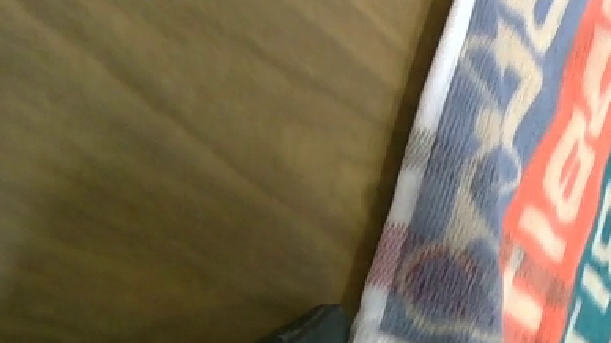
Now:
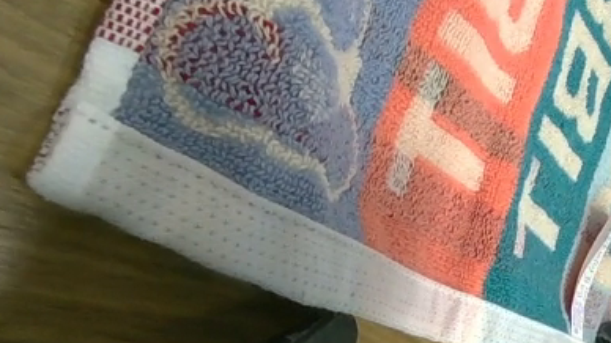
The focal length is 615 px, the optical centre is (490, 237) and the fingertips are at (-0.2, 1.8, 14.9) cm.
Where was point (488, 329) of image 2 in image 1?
out of view
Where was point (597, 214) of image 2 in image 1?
out of view
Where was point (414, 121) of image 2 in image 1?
[505, 288]
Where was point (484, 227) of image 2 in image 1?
out of view
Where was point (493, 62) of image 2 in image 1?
[552, 234]
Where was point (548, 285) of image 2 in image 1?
out of view
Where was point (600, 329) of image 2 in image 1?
out of view
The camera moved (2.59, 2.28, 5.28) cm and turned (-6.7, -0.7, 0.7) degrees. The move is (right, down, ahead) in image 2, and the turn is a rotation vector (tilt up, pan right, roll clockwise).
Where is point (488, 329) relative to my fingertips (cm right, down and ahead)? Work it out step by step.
Match in image 1: out of view, so can't triangulate
Depth by eye ≈ 20.3 cm
Right of the camera = (x − centre x) × depth / focal length = (488 − 490) × 20.3 / 615 = -0.1 cm
Down from the camera = (y − centre y) × depth / focal length = (329 − 237) × 20.3 / 615 = 3.0 cm
From the fingertips = (right, down, depth) − fingertips = (-0.1, 3.0, 20.3) − (-0.2, 1.8, 14.9) = (0.1, 1.2, 5.4) cm
Would the fingertips close on that exact spot? no
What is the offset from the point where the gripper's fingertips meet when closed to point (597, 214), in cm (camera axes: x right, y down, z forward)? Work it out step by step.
Match in image 1: out of view, so can't triangulate
Depth by eye ≈ 25.8 cm
Right of the camera = (x − centre x) × depth / focal length = (597 − 490) × 25.8 / 615 = 4.5 cm
Down from the camera = (y − centre y) × depth / focal length = (214 − 237) × 25.8 / 615 = -1.0 cm
From the fingertips = (right, down, depth) − fingertips = (4.5, -1.0, 25.8) − (-0.2, 1.8, 14.9) = (4.7, -2.8, 10.9) cm
Would the fingertips close on that exact spot? no
